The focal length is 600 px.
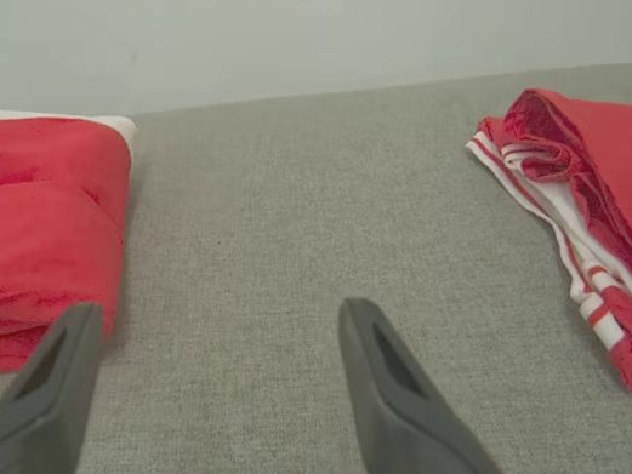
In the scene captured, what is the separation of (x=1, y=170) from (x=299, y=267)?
0.146m

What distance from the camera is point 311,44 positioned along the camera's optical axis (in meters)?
0.601

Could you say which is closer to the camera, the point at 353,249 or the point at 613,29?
the point at 353,249

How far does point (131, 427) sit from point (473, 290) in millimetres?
151

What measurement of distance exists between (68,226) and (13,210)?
0.087 ft

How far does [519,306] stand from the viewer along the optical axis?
0.821ft

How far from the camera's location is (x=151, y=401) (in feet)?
0.704

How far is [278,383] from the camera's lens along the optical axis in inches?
8.72

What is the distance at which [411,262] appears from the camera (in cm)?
27.4

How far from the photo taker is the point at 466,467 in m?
0.075

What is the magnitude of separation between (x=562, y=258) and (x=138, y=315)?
0.187 meters

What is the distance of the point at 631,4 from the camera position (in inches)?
23.96

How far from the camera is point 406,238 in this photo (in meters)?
0.288

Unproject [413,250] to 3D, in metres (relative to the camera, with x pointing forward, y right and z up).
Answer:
(0.282, 0.044, -0.007)

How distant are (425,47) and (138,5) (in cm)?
27.7

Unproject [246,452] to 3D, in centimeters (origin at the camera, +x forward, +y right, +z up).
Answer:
(19.9, -2.4, -7.5)

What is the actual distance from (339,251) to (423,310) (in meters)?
0.052

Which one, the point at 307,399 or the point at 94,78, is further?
the point at 94,78

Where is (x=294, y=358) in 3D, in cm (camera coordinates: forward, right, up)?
(23.1, -0.9, -4.8)

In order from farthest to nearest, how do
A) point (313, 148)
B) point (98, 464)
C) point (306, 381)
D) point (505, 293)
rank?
point (313, 148) > point (505, 293) > point (306, 381) > point (98, 464)

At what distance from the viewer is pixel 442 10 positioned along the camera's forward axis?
59.6cm

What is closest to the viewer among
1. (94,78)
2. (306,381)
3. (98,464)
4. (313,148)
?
(98,464)

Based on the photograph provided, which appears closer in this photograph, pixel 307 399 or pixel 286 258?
pixel 307 399
